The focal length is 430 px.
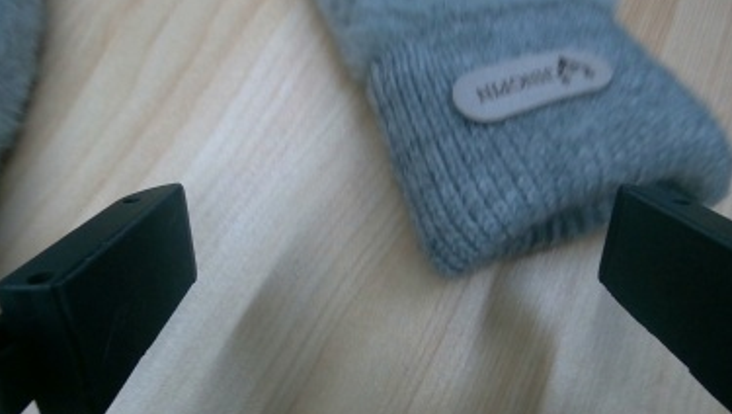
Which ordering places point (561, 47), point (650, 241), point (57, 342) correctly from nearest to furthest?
point (57, 342) < point (650, 241) < point (561, 47)

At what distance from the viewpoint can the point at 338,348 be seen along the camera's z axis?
11.1cm

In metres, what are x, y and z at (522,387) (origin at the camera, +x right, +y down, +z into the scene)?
(0.040, 0.046, 0.107)

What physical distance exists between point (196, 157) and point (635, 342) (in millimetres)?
136

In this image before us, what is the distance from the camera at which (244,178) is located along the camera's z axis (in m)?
0.129

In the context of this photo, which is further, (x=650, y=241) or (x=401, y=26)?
(x=401, y=26)

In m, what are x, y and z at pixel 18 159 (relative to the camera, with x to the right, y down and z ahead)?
(-0.108, -0.015, 0.131)

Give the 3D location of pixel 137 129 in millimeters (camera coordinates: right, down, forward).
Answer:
(-73, -25, 135)

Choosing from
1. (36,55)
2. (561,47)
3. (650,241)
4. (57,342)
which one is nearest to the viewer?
(57,342)

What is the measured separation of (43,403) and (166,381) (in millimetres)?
55

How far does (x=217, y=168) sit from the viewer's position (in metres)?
0.130

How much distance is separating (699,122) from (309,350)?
108 mm

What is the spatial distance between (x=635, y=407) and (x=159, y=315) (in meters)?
0.112

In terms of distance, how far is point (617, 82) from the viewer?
10.0cm

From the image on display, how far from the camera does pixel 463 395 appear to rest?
0.349 feet

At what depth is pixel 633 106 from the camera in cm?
9.6

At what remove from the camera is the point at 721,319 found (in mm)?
63

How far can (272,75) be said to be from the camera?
145mm

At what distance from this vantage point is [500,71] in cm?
10.2

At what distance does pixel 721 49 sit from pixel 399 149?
0.448 feet

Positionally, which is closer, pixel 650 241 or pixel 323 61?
pixel 650 241

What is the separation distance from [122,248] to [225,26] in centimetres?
11.6

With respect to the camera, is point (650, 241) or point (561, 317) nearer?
point (650, 241)
